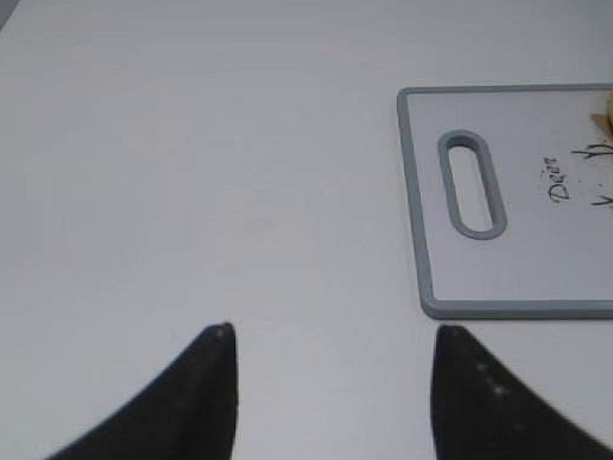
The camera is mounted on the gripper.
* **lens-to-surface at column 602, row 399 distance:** 34 cm
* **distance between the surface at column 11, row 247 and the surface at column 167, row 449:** 40 cm
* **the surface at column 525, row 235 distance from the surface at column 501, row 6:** 31 cm
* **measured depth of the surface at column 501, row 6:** 60 cm
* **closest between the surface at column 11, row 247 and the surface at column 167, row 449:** the surface at column 167, row 449
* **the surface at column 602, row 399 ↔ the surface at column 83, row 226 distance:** 37 cm
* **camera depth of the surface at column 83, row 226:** 44 cm
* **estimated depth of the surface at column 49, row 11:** 63 cm
